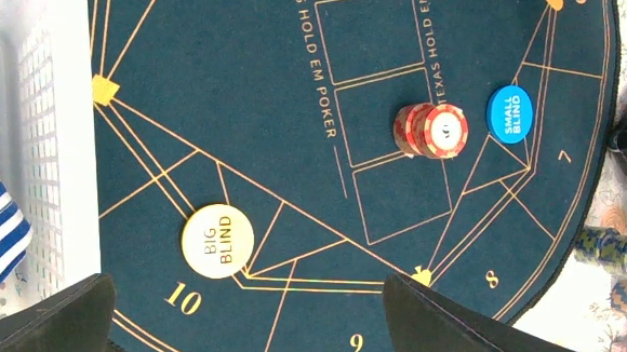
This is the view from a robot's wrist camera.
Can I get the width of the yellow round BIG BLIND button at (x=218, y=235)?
5.0 cm
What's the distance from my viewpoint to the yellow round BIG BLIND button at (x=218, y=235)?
31.6 cm
